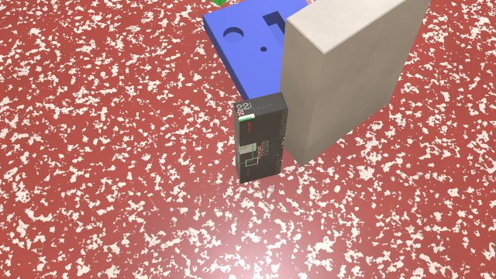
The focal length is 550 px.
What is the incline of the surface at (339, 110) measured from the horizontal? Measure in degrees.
90
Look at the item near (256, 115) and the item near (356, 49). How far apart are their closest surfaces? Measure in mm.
12
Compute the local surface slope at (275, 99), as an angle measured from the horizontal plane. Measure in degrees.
0
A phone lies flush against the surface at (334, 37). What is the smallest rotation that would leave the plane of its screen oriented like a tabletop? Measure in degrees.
0
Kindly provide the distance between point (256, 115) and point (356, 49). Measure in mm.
77
